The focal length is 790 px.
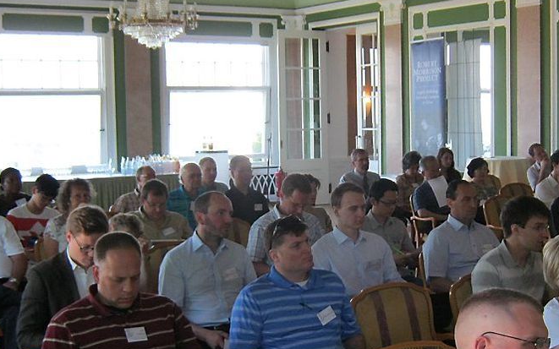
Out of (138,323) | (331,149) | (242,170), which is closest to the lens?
(138,323)

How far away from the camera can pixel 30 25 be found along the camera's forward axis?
1199 centimetres

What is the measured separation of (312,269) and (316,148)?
10180 millimetres

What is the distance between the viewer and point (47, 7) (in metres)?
12.1

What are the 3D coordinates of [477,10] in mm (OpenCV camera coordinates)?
(2673, -2216, 10502)

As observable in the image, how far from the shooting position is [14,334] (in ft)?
15.4

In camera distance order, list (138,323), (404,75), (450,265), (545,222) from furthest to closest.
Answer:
(404,75) → (450,265) → (545,222) → (138,323)

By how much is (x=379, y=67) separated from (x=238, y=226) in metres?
7.41

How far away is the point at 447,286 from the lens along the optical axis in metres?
4.53

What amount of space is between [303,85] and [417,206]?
20.9 ft

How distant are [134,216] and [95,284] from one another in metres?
1.31

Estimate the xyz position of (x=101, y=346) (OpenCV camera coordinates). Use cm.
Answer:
(-63, 61, 288)

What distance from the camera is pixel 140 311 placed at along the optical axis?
9.80ft

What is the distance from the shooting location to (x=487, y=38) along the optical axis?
10.4 metres

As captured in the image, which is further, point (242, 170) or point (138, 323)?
point (242, 170)

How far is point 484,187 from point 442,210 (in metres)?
0.86

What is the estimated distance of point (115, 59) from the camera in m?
12.5

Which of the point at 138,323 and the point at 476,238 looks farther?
the point at 476,238

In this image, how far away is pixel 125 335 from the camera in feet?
9.63

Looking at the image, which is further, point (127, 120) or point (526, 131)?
point (127, 120)

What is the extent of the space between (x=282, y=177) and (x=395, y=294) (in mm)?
6274

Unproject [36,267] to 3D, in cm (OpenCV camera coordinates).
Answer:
(-106, 40, 355)

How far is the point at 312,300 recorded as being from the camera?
3353 mm
